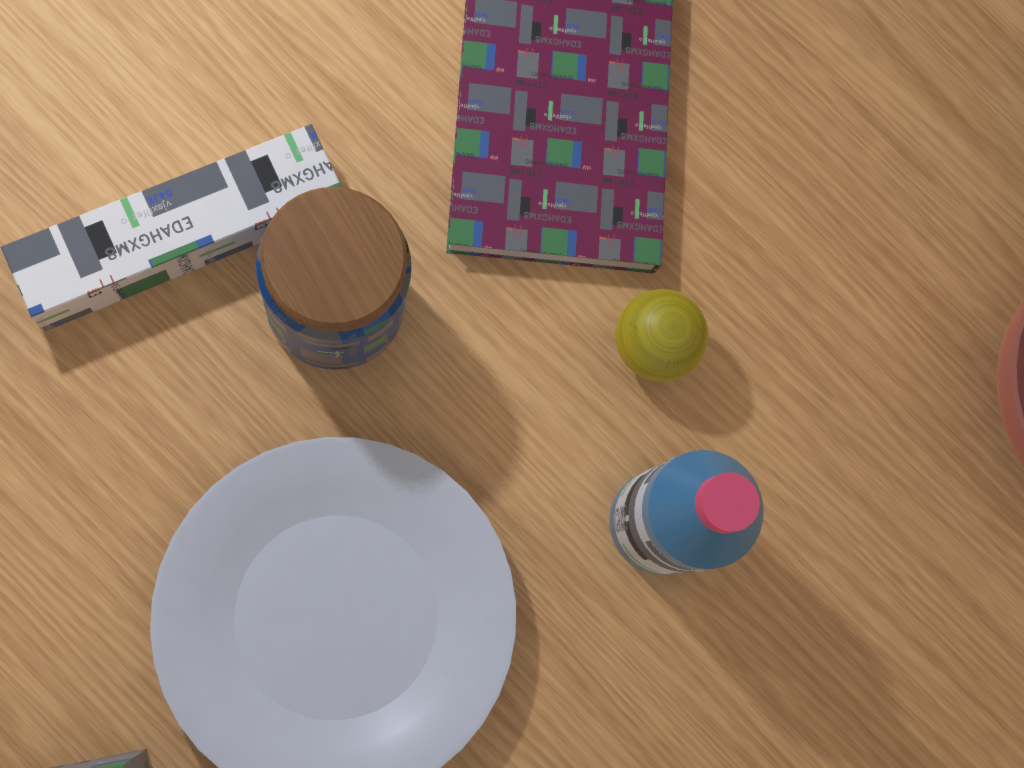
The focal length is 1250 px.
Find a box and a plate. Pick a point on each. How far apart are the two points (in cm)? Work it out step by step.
Box: at (164, 229), depth: about 73.1 cm
Plate: at (333, 612), depth: about 73.7 cm
Offset across the image: about 24.5 cm
Depth offset = 73.7 - 73.1 = 0.6 cm
Straight-line distance = sqrt(offset across the image^2 + depth offset^2) = sqrt(24.5^2 + 0.6^2) = 24.5 cm
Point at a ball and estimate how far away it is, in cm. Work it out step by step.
Position in the image: (661, 335)
Opposite edges: (615, 335), (707, 335)
Size in pixels = 707 - 615 = 92 px
Physical size: about 5.5 cm
Depth = focal length * physical size / size in pixels = 1250 * 5.5 / 92 = 74.7 cm
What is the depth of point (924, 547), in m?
0.796
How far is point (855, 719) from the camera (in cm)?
77.0
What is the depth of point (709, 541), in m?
0.655
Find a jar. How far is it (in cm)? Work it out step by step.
Position in the image: (334, 277)
Opposite edges: (262, 295), (410, 259)
Size in pixels = sqrt((410 - 262)^2 + (295 - 259)^2) = 152 px
Physical size: about 8.2 cm
Depth = focal length * physical size / size in pixels = 1250 * 8.2 / 152 = 67.4 cm
